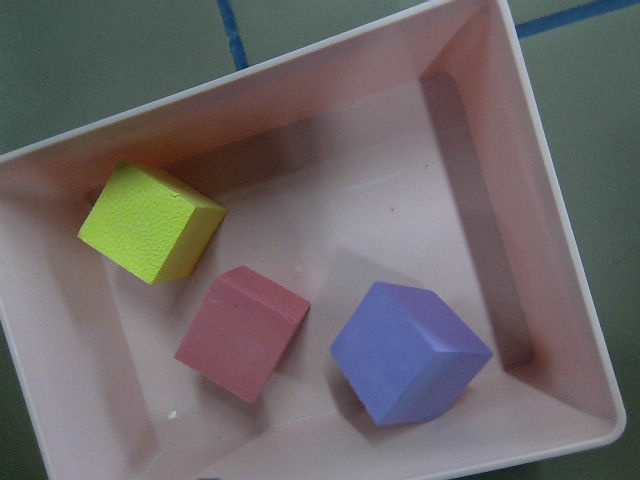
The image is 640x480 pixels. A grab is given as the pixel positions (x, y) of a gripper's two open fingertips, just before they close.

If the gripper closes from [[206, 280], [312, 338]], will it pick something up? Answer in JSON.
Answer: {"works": true}

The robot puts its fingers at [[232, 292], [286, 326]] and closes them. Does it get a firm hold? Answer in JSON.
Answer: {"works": false, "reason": "too_narrow"}

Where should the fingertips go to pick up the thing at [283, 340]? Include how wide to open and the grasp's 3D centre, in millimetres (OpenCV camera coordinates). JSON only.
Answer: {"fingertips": [[198, 299], [300, 359]], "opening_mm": 85, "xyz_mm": [-52, 64, 330]}

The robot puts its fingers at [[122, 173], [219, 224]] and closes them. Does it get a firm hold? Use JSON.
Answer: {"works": false, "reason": "blocked"}

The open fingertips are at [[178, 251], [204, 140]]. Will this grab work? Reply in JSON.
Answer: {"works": false, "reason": "finger_hits_object"}

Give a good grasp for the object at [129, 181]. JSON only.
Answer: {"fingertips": [[158, 290], [198, 176]]}

